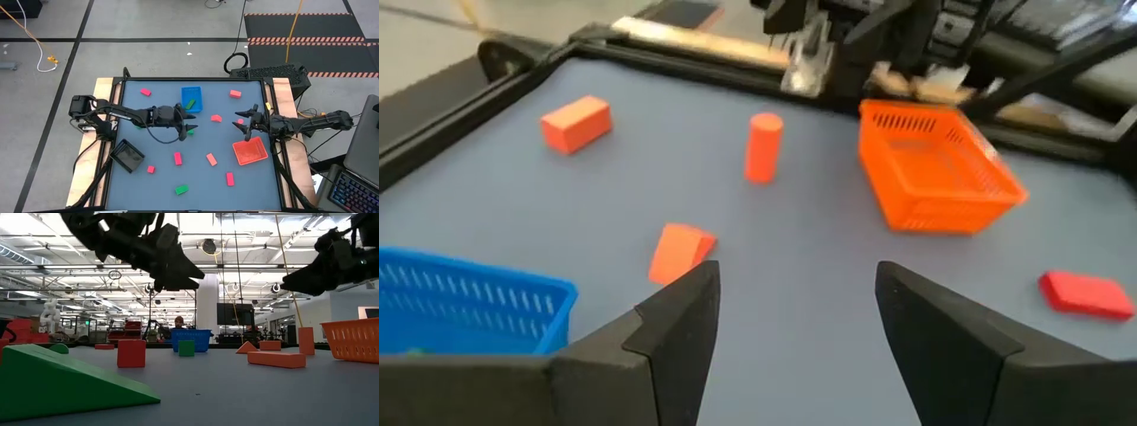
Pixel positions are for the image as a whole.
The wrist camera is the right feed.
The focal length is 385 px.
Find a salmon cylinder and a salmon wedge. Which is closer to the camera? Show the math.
Salmon cylinder: pixel (763, 147), depth ~ 34.9 cm
Salmon wedge: pixel (679, 251), depth ~ 28.1 cm
Comparison: 28.1 < 34.9
Answer: salmon wedge
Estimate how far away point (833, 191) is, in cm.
38.3
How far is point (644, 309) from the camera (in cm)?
7.6
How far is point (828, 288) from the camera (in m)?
0.297
